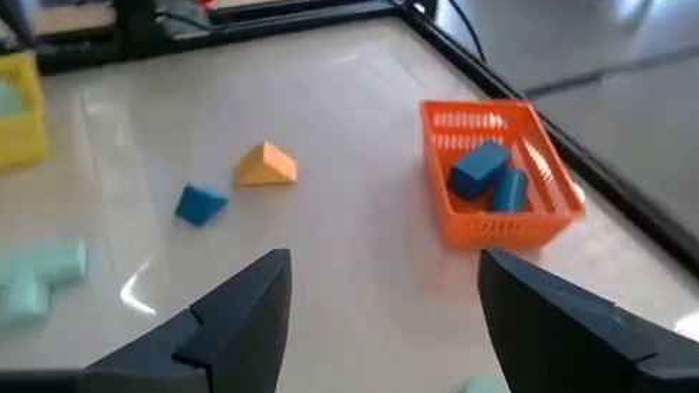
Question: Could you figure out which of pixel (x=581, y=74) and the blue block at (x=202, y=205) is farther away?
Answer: Pixel (x=581, y=74)

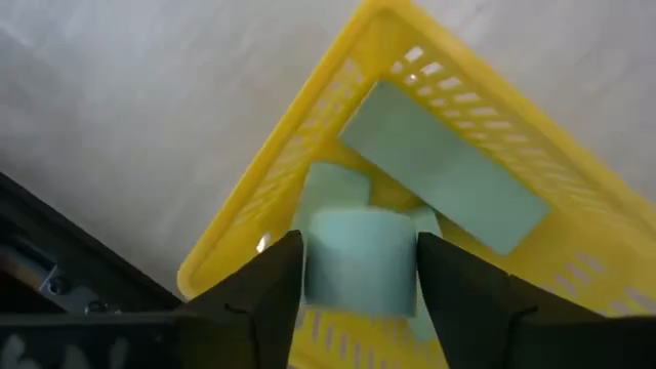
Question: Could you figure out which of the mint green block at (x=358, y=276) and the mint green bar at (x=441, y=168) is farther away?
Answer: The mint green bar

